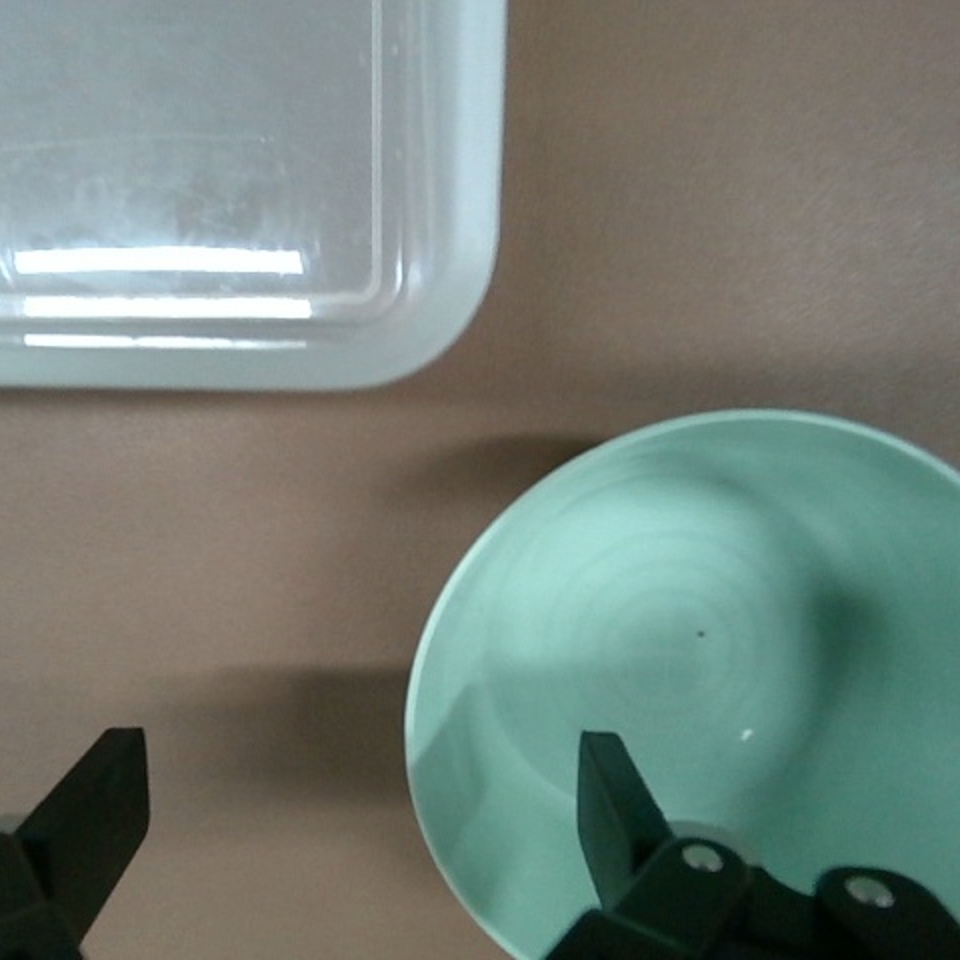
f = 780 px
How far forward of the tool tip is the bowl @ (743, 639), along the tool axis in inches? 0.8 in
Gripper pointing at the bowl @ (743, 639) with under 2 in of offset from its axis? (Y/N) N
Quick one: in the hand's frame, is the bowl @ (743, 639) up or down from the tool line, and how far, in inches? up 1.0 in
